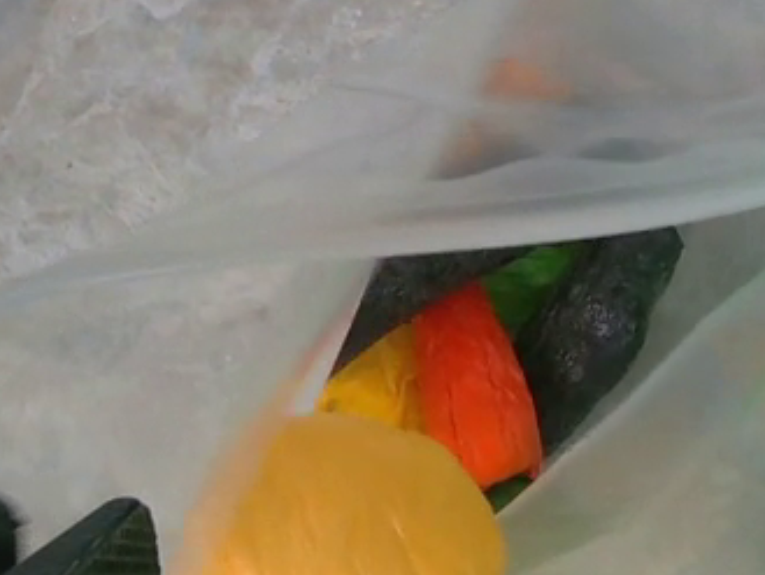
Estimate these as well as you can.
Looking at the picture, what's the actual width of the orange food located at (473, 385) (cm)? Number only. 3.3
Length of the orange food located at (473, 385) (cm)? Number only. 6.1
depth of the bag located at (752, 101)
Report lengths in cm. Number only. 35.6
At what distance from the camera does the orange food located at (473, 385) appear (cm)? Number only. 27.7
